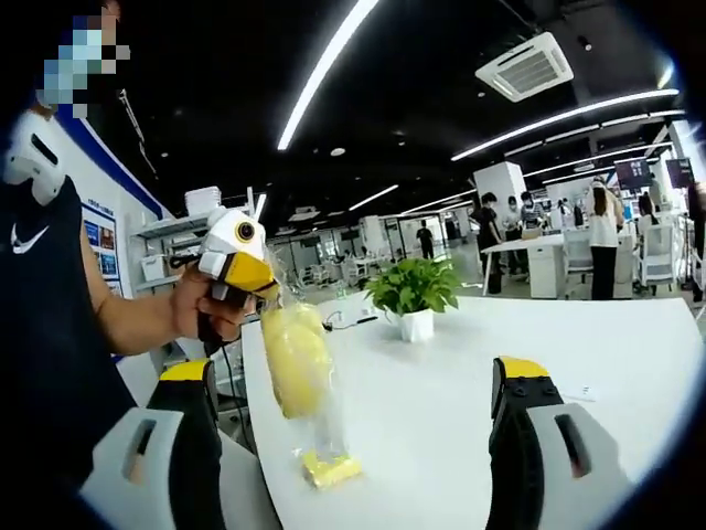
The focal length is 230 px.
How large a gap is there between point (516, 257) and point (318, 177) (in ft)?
12.235

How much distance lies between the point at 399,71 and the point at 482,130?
6.899ft

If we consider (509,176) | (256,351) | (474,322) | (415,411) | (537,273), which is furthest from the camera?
(509,176)

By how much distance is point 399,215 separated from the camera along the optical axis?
18.682ft

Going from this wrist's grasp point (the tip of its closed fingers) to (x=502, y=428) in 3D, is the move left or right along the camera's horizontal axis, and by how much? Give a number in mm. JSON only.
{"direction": "right", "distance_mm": 43}

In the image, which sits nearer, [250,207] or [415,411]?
[415,411]

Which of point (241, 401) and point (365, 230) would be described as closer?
point (241, 401)

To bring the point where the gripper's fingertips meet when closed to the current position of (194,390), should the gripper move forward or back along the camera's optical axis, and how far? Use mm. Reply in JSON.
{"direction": "back", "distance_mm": 59}

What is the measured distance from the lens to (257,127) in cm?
236.9

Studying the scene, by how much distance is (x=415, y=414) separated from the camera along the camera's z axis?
1.425 feet

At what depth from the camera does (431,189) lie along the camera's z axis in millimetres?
5582

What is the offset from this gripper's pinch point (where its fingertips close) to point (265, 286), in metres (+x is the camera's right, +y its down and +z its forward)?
(-0.075, -0.037, 0.029)

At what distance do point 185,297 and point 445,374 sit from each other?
635 millimetres

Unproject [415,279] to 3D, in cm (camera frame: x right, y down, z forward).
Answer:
(21.0, 6.8, 78.5)

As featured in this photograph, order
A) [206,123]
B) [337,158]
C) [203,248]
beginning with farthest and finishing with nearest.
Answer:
[337,158]
[206,123]
[203,248]

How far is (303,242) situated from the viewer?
5689mm

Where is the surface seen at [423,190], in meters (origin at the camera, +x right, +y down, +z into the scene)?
(1.733, -1.766, 5.533)

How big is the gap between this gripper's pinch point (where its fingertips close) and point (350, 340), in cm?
92.3

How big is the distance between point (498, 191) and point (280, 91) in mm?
5054

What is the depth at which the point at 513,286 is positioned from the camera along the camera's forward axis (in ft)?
10.311

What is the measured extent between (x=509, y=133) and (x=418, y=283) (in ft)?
12.283

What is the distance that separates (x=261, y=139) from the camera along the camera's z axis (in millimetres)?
2658

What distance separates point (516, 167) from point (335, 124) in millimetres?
4712

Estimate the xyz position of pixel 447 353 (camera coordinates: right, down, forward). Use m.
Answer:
(0.304, 0.307, 0.676)

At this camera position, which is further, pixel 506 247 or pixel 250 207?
pixel 506 247

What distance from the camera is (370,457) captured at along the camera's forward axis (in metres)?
0.329

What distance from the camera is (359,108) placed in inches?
96.92
